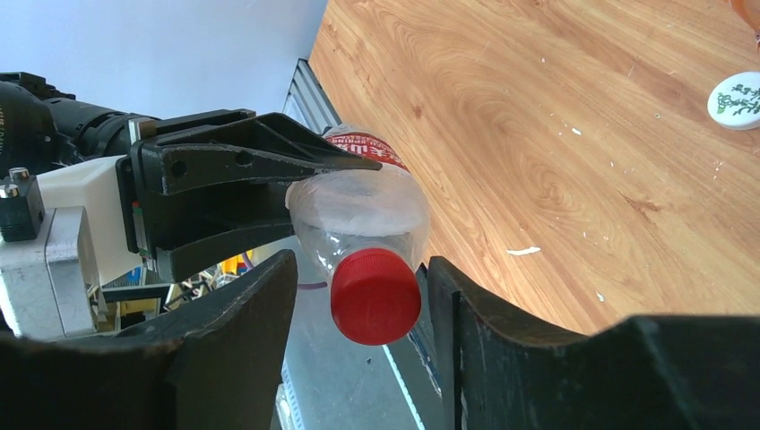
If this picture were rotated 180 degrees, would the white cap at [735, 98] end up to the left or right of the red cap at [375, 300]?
Left
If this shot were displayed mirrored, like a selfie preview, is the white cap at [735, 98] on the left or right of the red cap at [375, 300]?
Left
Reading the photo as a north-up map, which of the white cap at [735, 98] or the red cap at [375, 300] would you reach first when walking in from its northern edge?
The white cap
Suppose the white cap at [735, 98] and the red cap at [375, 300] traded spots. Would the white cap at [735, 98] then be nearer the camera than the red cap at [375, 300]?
Yes
